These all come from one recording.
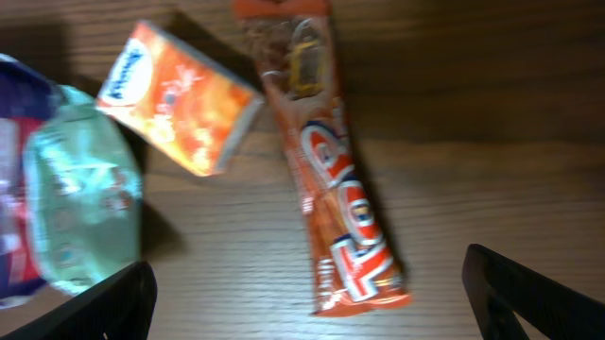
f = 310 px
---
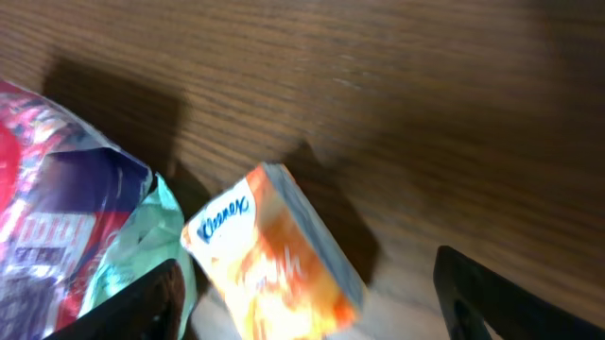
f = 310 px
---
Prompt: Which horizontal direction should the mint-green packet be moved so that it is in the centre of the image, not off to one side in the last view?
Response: right

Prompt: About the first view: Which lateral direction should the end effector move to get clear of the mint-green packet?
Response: right

